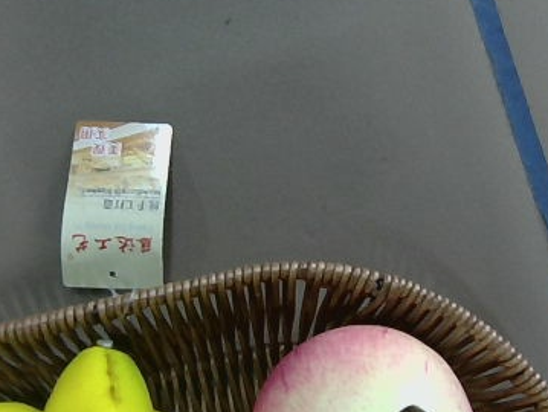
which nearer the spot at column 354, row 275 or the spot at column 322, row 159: The spot at column 354, row 275
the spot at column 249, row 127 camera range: 309 mm
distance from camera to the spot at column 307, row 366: 239 mm
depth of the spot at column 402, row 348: 242 mm
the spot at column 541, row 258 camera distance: 299 mm
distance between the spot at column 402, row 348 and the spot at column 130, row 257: 122 mm
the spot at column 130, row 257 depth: 298 mm
